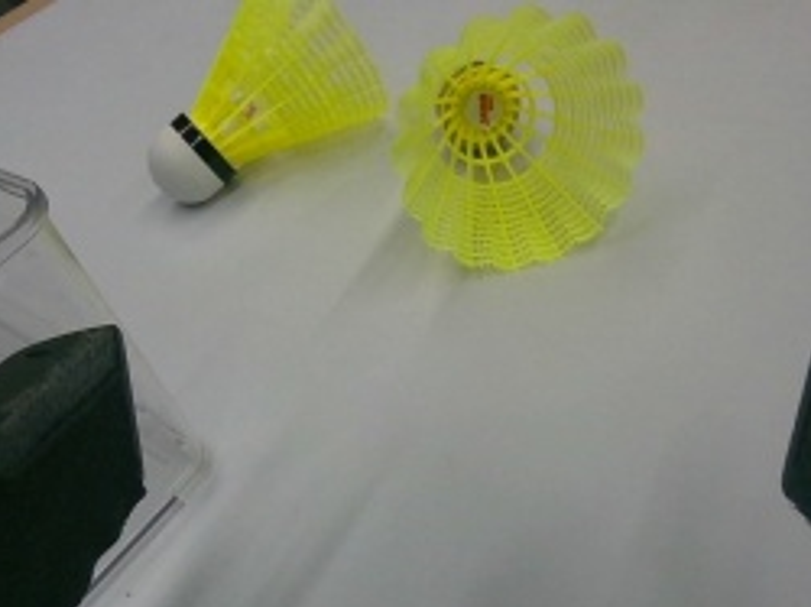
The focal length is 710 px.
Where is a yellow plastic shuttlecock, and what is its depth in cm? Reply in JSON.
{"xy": [520, 111], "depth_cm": 21.2}
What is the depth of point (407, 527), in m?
0.154
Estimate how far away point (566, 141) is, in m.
0.200
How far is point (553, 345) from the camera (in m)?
0.179
